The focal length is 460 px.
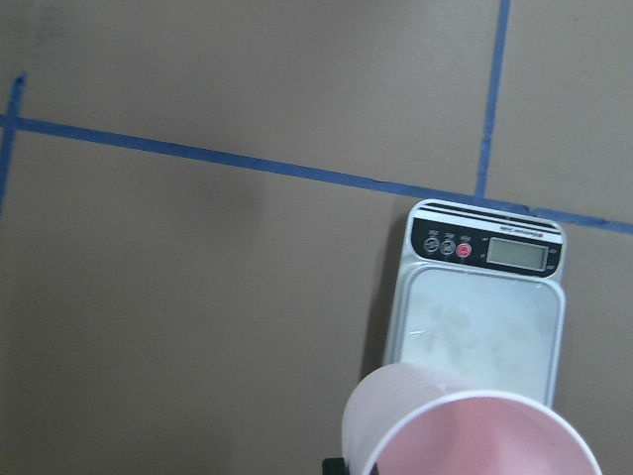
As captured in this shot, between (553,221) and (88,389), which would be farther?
(553,221)

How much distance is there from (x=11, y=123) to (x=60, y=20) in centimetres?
9.3

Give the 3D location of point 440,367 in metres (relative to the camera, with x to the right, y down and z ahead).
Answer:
(0.105, 0.110, 0.389)

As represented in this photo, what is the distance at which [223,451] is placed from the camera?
39.1 centimetres

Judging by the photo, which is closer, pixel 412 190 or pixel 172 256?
pixel 172 256

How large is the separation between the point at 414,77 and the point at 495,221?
14.6 cm

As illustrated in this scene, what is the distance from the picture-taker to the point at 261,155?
1.292ft

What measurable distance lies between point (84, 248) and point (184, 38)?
19.3 cm

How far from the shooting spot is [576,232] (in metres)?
0.432

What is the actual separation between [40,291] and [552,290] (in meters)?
0.430

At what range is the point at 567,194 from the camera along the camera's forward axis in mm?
431

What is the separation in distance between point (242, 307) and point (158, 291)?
0.071m

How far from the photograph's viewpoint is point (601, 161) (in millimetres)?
435

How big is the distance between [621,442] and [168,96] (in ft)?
1.726

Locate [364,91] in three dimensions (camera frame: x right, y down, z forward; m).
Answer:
(0.042, -0.128, 0.405)

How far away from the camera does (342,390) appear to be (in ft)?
1.323

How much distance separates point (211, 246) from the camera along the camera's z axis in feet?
1.276

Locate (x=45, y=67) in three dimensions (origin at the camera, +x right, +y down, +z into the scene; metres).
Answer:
(-0.219, -0.137, 0.372)

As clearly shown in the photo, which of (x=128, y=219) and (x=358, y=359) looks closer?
(x=128, y=219)

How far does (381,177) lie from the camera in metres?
0.407

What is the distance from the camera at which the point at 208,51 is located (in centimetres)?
38.8
